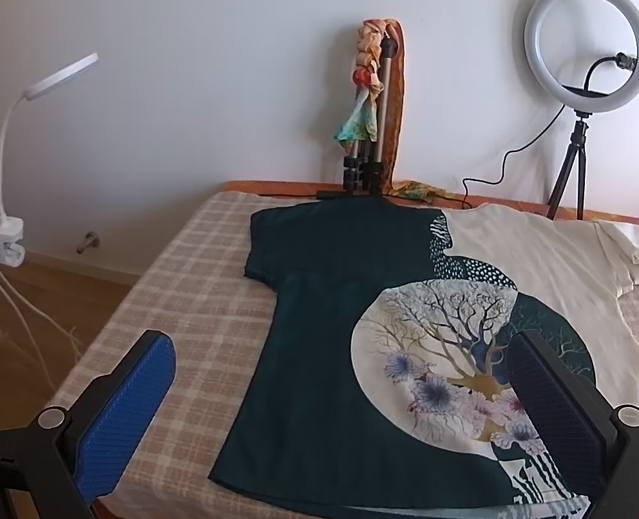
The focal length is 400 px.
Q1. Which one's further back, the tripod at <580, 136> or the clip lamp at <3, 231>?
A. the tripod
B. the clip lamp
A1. A.

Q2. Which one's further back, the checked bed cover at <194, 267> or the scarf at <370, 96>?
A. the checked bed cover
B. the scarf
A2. B.

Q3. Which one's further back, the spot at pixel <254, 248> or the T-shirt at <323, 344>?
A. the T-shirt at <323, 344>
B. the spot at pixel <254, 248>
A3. B.

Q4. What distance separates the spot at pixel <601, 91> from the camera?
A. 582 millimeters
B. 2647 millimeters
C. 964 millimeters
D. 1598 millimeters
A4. A.

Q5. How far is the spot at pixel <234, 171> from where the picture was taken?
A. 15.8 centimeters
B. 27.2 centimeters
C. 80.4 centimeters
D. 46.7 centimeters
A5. C.

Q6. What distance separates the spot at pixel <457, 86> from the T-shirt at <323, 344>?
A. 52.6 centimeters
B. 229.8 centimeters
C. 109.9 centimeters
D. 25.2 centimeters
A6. A.

